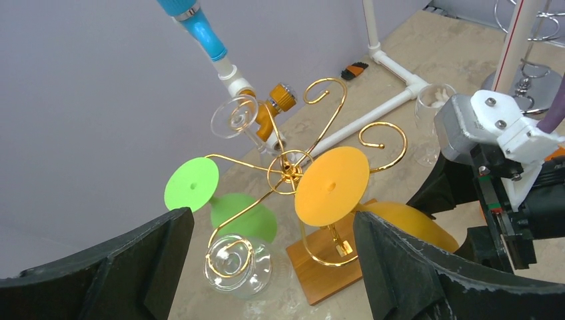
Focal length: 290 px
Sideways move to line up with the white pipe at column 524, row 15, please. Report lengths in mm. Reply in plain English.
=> Should be 312 mm to the right.
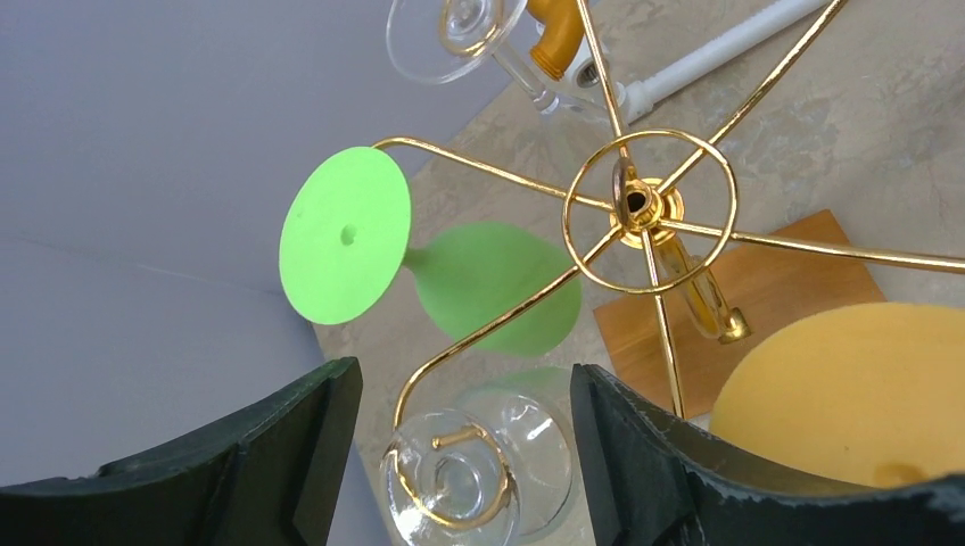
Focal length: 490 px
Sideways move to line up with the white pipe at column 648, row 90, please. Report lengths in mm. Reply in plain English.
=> Should be 165 mm to the right.
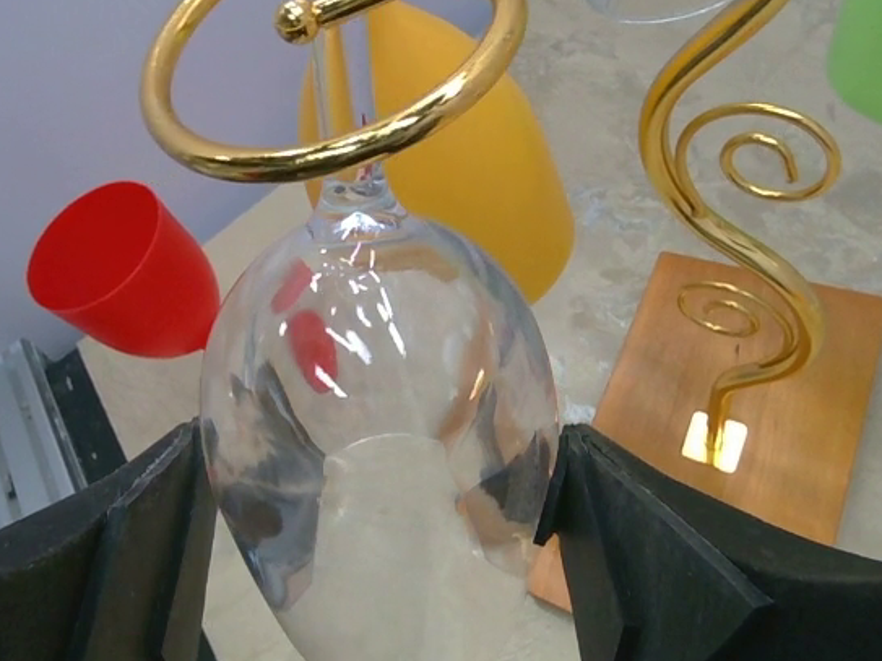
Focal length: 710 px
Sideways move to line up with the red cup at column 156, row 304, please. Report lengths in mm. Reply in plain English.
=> Should be 122 mm to the left.
